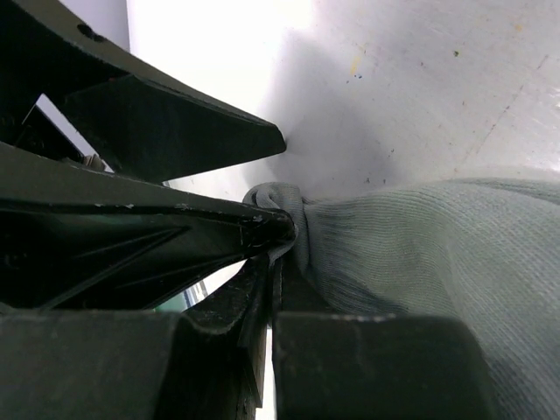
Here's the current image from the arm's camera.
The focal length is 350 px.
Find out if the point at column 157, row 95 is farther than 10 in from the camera no
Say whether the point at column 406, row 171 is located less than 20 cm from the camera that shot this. yes
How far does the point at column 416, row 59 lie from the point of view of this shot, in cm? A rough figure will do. Relative to the camera, the point at column 416, row 59 sits at a depth of 8 cm.
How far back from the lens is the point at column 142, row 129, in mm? The range from the camera to the point at column 142, row 129 is 135 mm.
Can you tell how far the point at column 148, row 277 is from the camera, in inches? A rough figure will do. Measured from the camera, the point at column 148, row 277 is 5 in away.
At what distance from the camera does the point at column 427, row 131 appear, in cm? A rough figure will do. The range from the camera to the point at column 427, row 131 is 8 cm.
